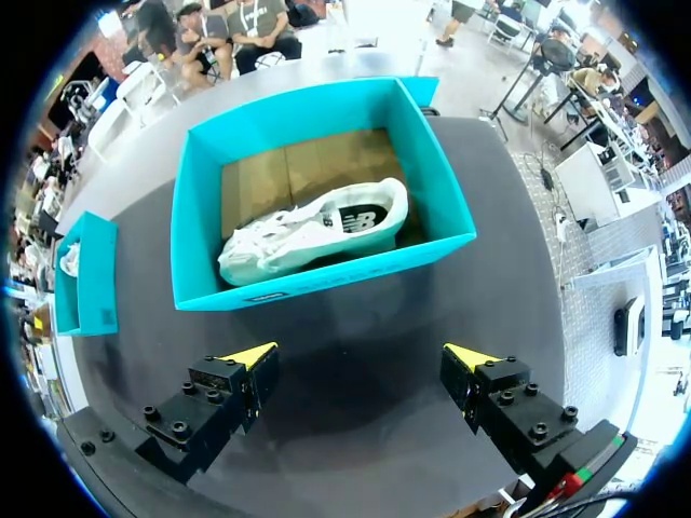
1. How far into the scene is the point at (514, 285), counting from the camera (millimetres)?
376 millimetres.
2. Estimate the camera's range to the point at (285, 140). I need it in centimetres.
38.0 centimetres.
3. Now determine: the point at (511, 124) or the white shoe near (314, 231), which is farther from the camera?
The point at (511, 124).
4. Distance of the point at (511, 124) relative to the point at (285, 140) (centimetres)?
216.0 centimetres.
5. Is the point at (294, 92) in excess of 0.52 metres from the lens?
No.
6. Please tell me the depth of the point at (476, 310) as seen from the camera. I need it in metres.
0.364 metres.
